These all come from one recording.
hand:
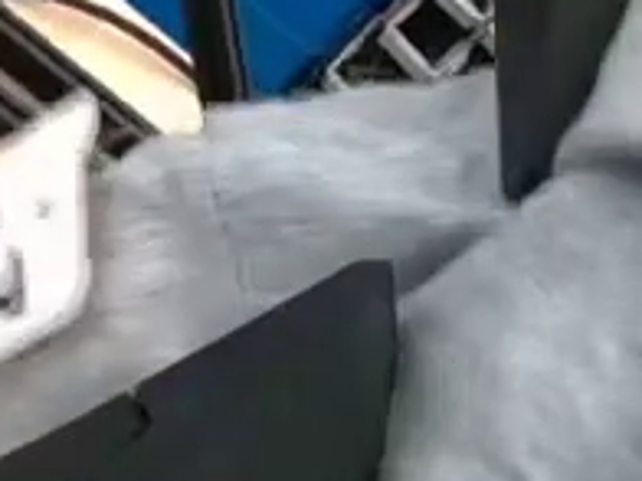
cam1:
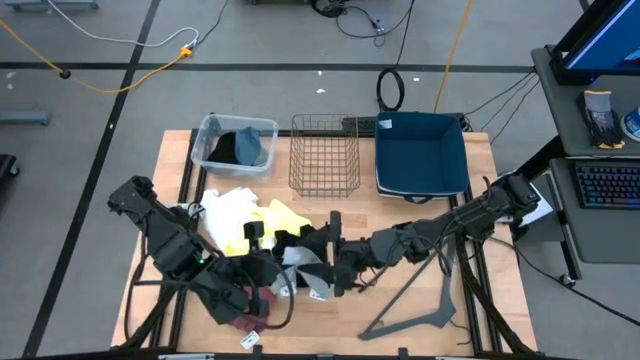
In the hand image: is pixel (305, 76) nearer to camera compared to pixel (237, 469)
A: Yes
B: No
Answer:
B
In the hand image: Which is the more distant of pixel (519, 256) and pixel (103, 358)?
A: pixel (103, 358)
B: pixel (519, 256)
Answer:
A
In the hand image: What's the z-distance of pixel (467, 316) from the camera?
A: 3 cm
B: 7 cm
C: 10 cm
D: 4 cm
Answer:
C
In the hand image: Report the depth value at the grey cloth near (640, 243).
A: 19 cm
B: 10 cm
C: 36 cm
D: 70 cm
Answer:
B
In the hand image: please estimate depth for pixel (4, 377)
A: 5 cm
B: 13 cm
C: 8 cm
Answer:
B
